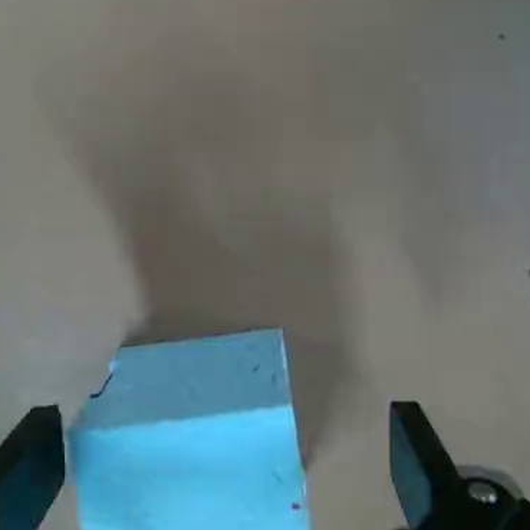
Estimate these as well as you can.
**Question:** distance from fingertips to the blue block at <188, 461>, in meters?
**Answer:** 0.022 m.

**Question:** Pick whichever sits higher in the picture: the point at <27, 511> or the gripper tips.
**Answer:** The gripper tips.

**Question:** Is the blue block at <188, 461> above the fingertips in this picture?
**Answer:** No.

